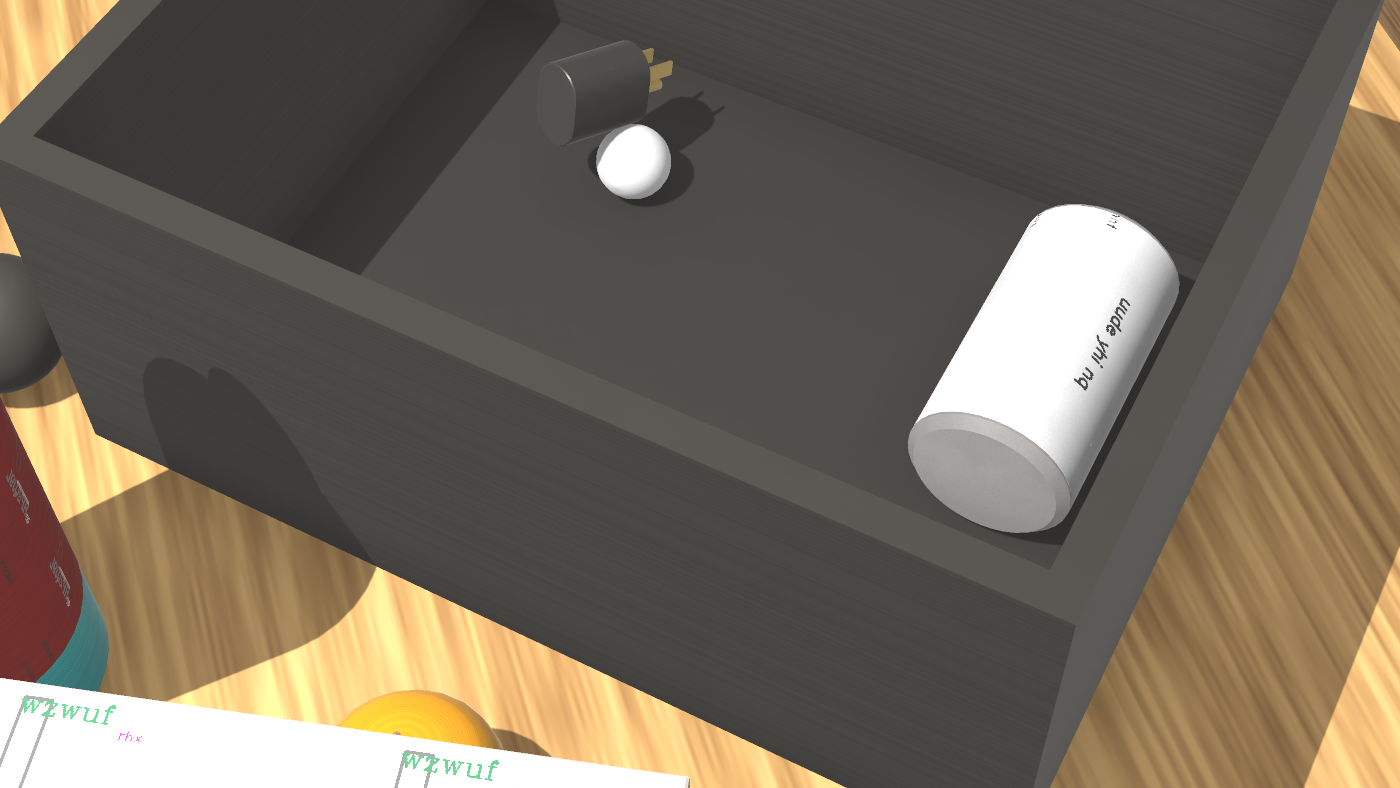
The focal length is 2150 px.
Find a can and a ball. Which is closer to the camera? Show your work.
Can: at (1045, 369), depth ≈ 79.6 cm
Ball: at (633, 161), depth ≈ 90.9 cm
Compare the depths: 79.6 < 90.9
Answer: can
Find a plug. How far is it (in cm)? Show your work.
Location: (597, 91)
Endpoints: (537, 110), (672, 65)
Span in pixels = √((672 − 537)² + (110 − 65)²) = 142 px
True span ≈ 6.3 cm
Depth = focal length × true span / span in pixels = 2150 × 6.3 / 142 = 95.4 cm
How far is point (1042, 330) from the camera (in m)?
0.81
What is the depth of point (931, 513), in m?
0.84
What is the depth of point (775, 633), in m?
0.71
